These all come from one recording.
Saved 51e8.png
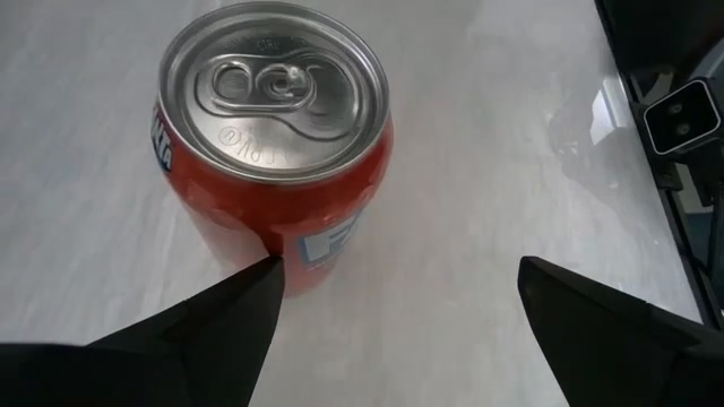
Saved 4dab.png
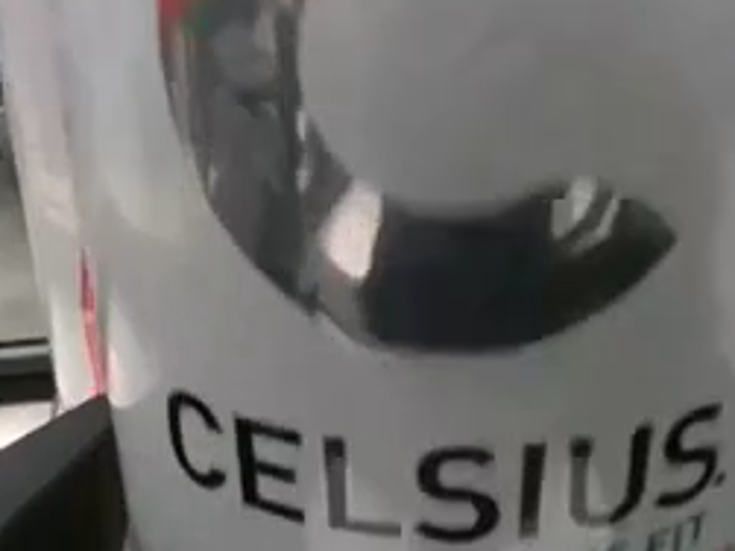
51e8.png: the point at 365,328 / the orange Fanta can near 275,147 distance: 5.4 in
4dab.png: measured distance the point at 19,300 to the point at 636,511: 89.7 in
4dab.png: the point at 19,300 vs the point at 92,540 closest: The point at 92,540
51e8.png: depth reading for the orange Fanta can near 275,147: 3.1 in
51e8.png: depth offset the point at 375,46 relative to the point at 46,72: 2.5 in
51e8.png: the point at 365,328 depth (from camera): 7.5 in
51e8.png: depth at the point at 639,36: 12.4 in
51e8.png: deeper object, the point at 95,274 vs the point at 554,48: The point at 554,48
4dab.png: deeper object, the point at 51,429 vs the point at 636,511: The point at 51,429
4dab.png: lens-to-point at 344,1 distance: 1.9 in
